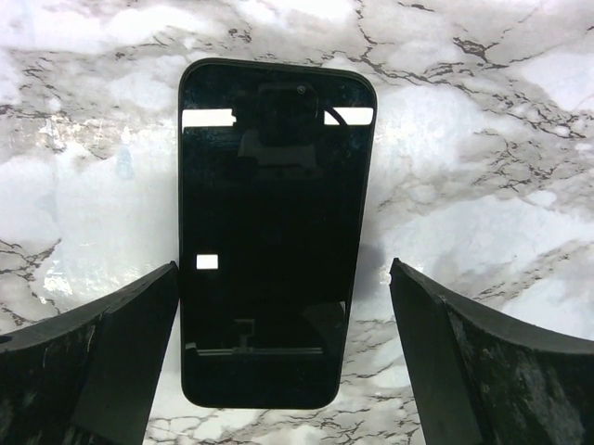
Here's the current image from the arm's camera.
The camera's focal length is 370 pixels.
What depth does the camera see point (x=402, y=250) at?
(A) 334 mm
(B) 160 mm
B
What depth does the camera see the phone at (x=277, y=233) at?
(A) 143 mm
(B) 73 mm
A
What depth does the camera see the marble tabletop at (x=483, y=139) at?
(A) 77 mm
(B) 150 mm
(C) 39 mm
B
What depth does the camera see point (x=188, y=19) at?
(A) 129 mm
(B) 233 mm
A
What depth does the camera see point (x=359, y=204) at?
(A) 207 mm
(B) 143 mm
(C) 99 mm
B
